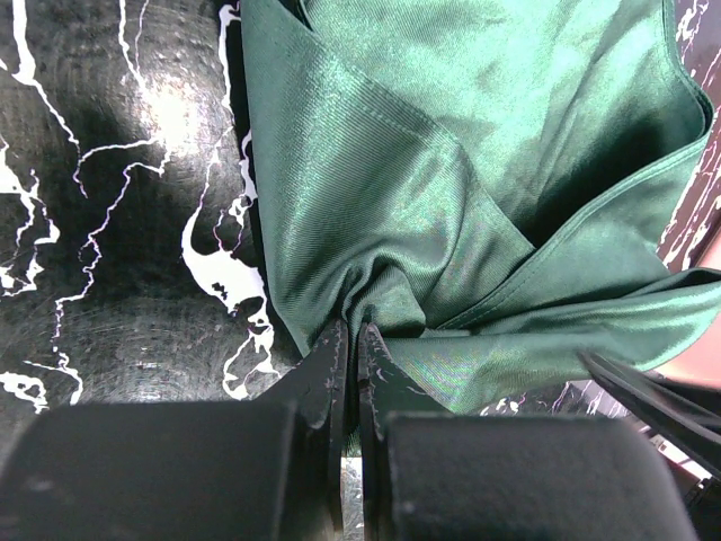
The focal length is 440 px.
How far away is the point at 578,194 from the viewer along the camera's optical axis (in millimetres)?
217

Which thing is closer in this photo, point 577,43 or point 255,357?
point 255,357

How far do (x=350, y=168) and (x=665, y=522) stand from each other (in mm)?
119

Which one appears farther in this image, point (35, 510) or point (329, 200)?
point (329, 200)

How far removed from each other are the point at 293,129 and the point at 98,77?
0.152ft

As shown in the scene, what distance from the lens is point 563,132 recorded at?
0.192 m

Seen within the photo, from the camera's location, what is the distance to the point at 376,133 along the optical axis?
13.4cm

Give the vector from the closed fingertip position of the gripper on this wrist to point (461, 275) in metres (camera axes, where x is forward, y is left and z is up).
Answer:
(0.035, -0.043, 0.019)

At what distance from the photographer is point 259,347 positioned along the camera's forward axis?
0.477ft

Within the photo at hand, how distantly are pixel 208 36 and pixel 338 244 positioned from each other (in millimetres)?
68

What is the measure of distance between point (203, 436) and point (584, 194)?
9.04 inches

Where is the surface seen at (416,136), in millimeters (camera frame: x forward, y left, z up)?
(143, -18, 45)

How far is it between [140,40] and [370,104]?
2.41 inches

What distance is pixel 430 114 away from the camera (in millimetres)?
145

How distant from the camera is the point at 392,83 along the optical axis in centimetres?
13.3

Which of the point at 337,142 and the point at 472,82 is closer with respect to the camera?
the point at 337,142

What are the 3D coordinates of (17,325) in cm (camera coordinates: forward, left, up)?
(10.2, 8.1, -1.2)

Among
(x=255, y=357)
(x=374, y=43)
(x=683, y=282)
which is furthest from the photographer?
(x=683, y=282)

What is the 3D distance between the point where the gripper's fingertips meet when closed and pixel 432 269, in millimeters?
38

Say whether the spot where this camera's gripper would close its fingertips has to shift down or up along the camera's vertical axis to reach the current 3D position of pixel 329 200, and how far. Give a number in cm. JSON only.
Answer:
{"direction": "up", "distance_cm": 4.2}

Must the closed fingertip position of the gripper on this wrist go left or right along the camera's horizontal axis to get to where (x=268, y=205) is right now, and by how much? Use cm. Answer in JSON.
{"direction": "left", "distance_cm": 2.5}

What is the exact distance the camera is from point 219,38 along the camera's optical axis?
10.1 centimetres

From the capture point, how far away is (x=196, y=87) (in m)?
0.103

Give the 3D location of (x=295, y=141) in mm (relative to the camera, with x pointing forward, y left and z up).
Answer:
(121, 18, 37)

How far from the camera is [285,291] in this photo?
13.9 centimetres

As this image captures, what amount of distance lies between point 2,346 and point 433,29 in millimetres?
143

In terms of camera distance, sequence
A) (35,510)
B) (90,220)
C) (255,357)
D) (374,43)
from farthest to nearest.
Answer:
(255,357), (374,43), (90,220), (35,510)
